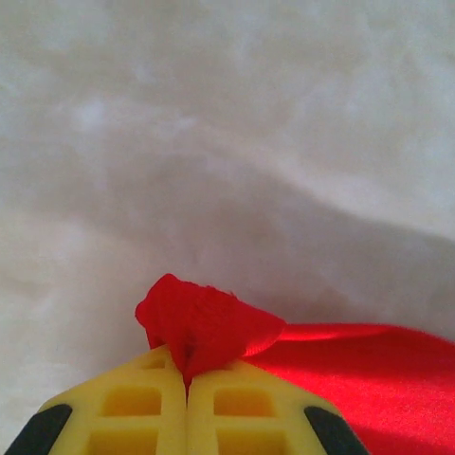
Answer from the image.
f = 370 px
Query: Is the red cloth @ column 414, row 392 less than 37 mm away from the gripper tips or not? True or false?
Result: False.
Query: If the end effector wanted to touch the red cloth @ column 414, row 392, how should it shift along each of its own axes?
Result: 73 mm to the right, 27 mm down, 15 mm forward.
